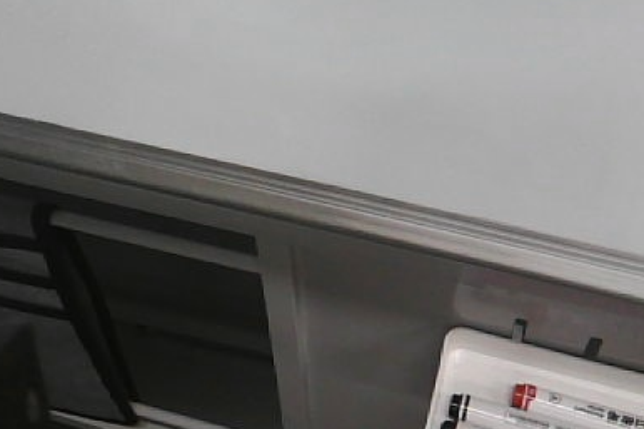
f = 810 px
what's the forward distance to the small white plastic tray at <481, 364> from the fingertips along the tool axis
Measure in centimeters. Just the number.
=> 28.4
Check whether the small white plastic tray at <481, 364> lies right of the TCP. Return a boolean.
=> True
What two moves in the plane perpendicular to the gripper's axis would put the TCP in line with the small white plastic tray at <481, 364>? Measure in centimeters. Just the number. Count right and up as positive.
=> (7.2, -20.1)
